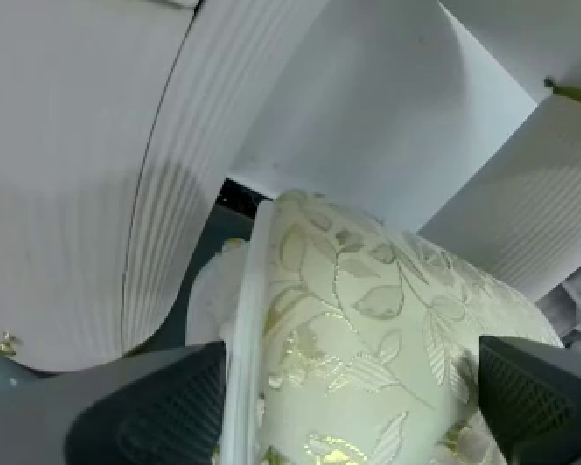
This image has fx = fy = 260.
Q: Estimate the distance between the camera and the surface at (x=378, y=166). Round it.
A: Roughly 69 centimeters
Q: Now determine: the surface at (x=343, y=166) or the surface at (x=282, y=105), which is farther from the camera?
A: The surface at (x=343, y=166)
Q: Given 99 centimeters, is the surface at (x=263, y=172) nearer the camera than that?
A: Yes
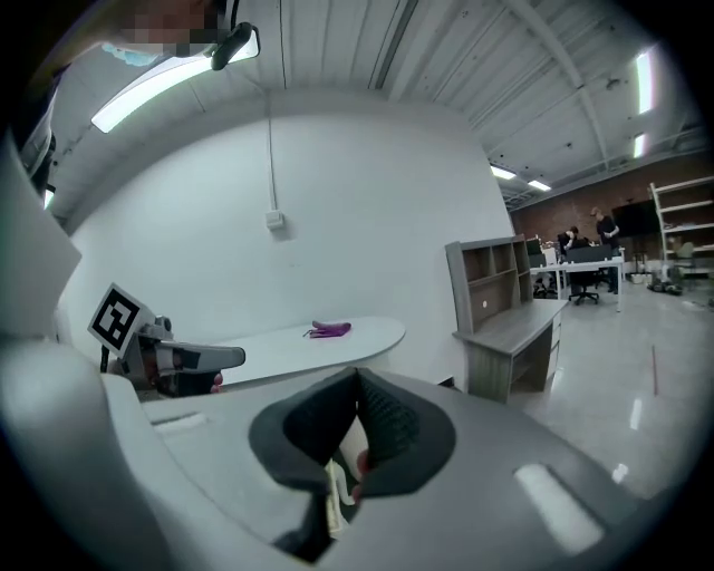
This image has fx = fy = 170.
Q: Estimate the distance between the camera and the surface at (x=317, y=348). Round it.
A: Roughly 50 centimeters
Q: Given 60 centimeters, is the surface at (x=221, y=166) nearer the camera than that?
A: No
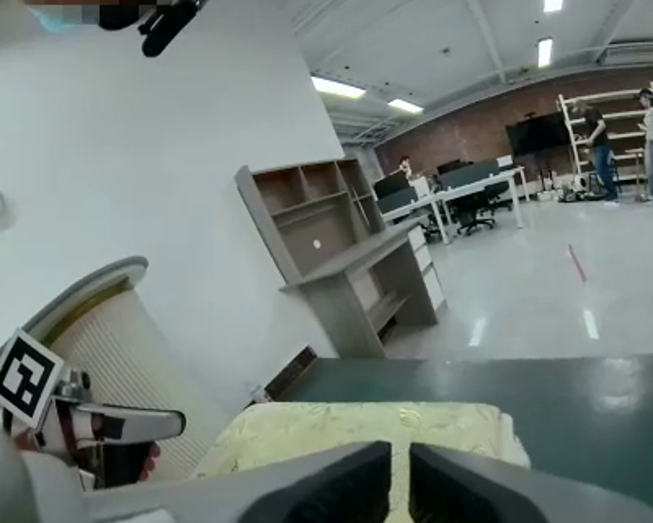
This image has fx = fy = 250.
Q: Estimate the distance between the camera and the surface at (x=240, y=141). Round it.
A: Roughly 137 centimeters
Q: Given 300 centimeters, is the surface at (x=294, y=190) nearer the camera than that?
A: Yes
